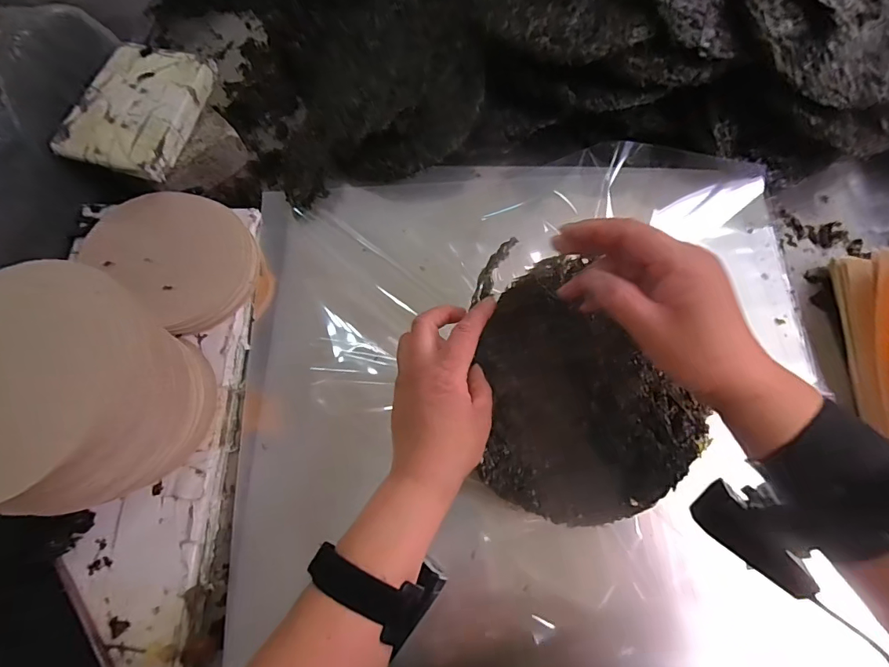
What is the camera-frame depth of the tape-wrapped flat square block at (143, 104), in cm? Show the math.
Opposite edges: (168, 50), (105, 167)
Real size across the view ≈ 13.1 cm
Size in pixels = √((168 − 105)² + (167 − 50)²) = 133 px
Focal length ≈ 450 px
Distance = focal length × real size ÷ size in pixels = 450 × 13.1 ÷ 133 = 44.3 cm
